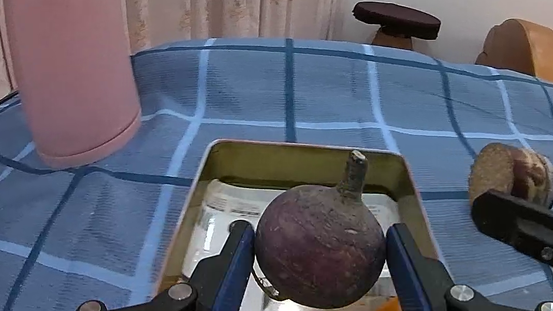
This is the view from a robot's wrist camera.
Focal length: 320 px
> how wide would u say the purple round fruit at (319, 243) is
0.044 metres
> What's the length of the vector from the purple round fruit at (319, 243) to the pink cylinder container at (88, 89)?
0.262 metres
